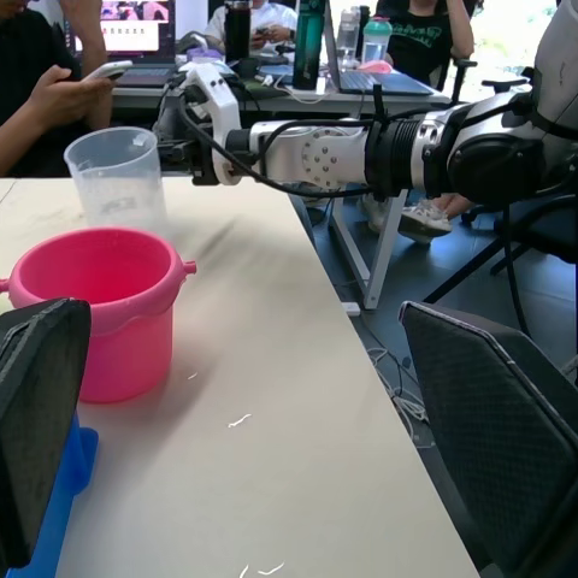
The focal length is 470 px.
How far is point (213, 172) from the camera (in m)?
0.468
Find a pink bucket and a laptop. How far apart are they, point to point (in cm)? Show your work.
Pink bucket: pixel (128, 271), depth ~ 33.9 cm
Laptop: pixel (349, 81), depth ~ 124.5 cm
Offset in the image plane ~ 66.0 cm
Depth offset = 124.5 - 33.9 = 90.6 cm
Straight-line distance = sqrt(offset in the image plane**2 + depth offset**2) = sqrt(66.0**2 + 90.6**2) = 112.1 cm
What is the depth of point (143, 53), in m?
1.301
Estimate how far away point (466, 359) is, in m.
0.077
